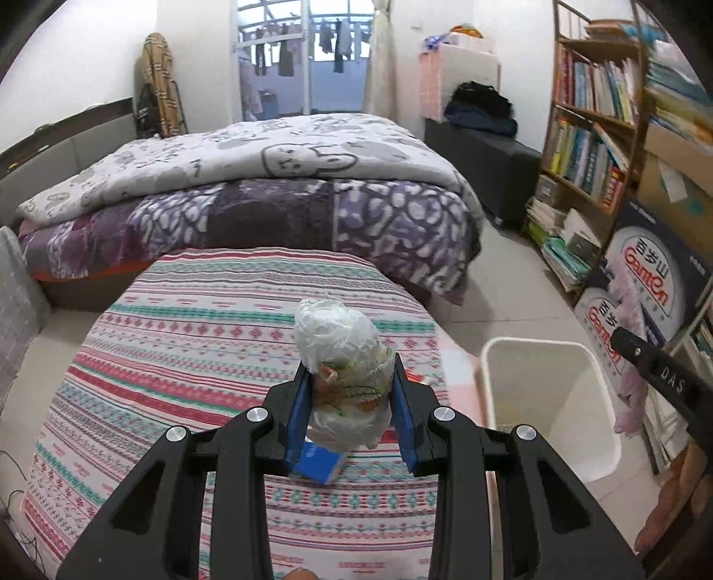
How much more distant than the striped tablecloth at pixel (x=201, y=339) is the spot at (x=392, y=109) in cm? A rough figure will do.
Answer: 161
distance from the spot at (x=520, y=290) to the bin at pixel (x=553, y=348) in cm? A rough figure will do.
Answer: 58
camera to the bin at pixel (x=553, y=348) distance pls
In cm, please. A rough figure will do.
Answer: 34
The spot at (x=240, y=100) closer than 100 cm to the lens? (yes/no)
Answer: No
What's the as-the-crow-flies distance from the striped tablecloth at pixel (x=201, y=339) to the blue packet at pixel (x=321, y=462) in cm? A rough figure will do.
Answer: 24
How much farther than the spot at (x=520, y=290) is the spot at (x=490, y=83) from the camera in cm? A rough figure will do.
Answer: 51
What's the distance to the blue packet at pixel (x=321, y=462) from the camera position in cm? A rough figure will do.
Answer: 22
